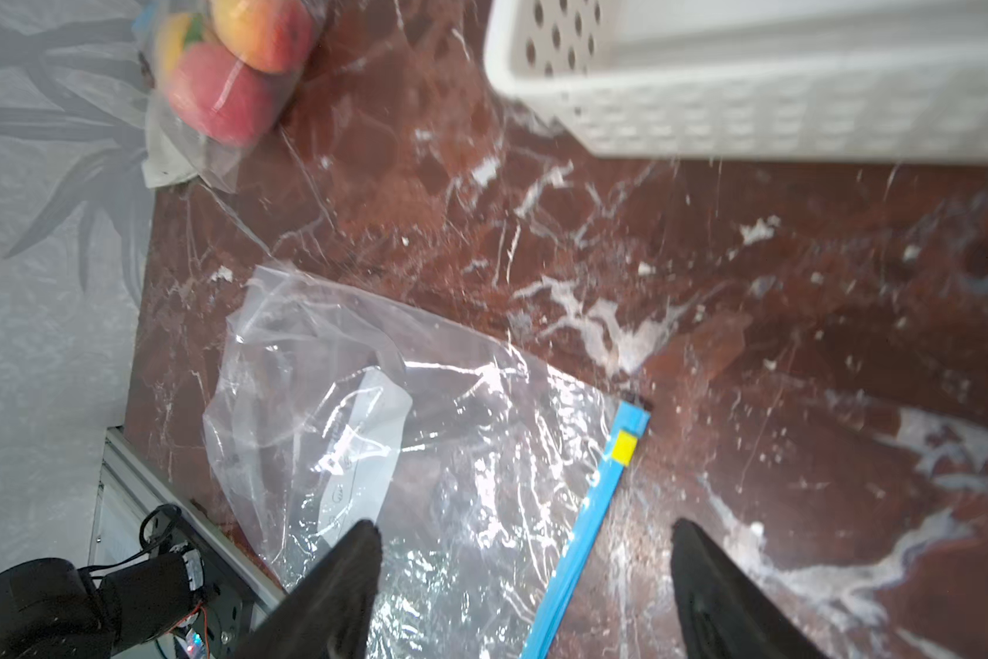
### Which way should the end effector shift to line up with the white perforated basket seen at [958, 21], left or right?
right

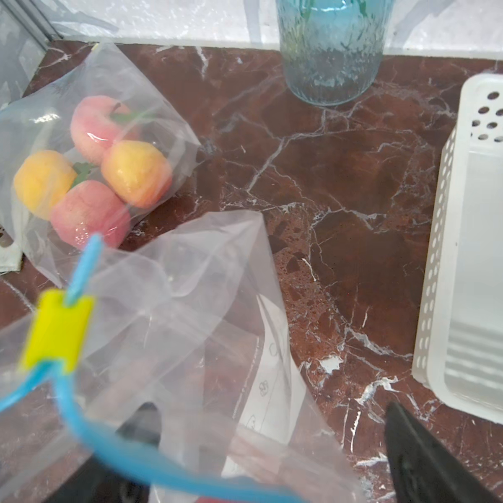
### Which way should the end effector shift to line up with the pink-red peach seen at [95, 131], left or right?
left

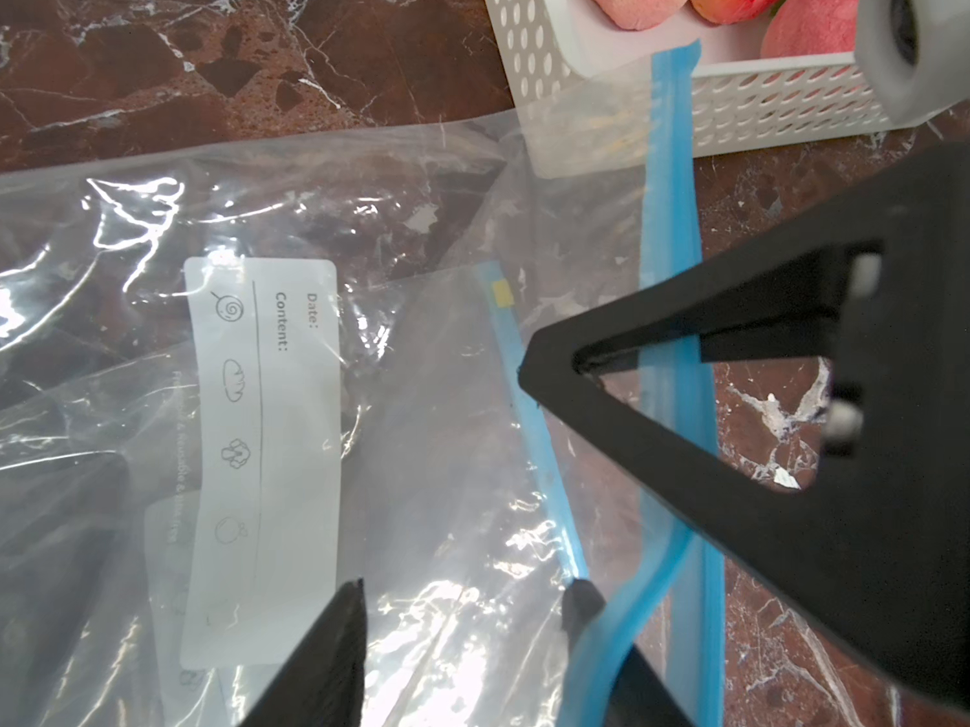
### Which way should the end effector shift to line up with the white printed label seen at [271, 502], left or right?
left

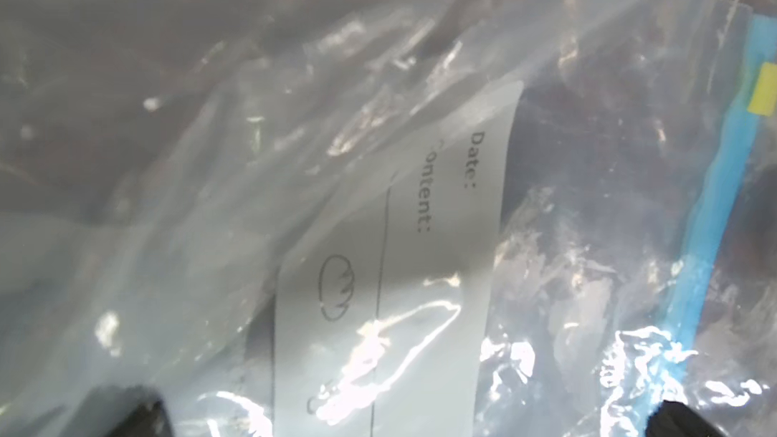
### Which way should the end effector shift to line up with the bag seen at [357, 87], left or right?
left

